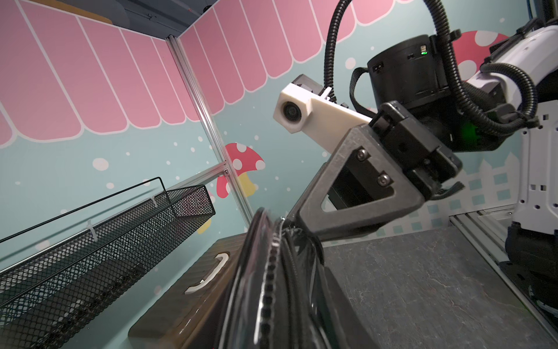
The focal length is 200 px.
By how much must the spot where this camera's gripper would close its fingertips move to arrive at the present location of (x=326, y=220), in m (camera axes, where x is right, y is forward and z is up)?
(0.025, 0.012, 0.024)

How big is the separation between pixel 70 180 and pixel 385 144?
60.8 centimetres

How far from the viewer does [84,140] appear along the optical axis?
467mm

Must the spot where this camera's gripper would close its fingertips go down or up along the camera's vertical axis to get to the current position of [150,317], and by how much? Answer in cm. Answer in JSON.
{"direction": "down", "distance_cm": 24.2}

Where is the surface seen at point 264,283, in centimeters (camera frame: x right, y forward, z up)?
(-0.5, 5.8, -3.2)

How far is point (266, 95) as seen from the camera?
0.72 meters

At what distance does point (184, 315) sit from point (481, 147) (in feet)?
1.69

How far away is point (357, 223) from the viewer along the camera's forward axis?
10.9 cm

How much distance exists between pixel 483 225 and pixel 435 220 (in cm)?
11.8

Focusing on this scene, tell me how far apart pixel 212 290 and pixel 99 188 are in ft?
1.15

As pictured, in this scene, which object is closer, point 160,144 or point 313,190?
point 313,190

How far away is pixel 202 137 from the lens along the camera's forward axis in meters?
0.81

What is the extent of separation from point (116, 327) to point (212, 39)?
845 mm

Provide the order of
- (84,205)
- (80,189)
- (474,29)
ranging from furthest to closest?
(474,29) > (80,189) > (84,205)

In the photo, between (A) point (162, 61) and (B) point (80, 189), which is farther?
(A) point (162, 61)

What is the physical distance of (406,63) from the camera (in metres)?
0.17

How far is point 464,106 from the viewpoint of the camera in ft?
0.52

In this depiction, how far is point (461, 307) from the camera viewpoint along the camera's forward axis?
40.1 centimetres

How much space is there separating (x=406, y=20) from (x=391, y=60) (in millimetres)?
528

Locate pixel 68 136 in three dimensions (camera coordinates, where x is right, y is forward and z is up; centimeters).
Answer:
(-48.5, 44.3, 7.0)

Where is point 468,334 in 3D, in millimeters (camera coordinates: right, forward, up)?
(343, 359, -284)

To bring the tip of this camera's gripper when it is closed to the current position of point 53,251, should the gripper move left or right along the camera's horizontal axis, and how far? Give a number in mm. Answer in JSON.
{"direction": "left", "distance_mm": 409}

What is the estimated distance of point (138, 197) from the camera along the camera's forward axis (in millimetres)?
522

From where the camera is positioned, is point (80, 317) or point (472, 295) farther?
point (472, 295)

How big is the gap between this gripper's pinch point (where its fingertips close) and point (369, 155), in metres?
0.09

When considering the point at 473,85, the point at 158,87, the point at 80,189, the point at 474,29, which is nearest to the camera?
the point at 473,85

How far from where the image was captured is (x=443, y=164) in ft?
0.41
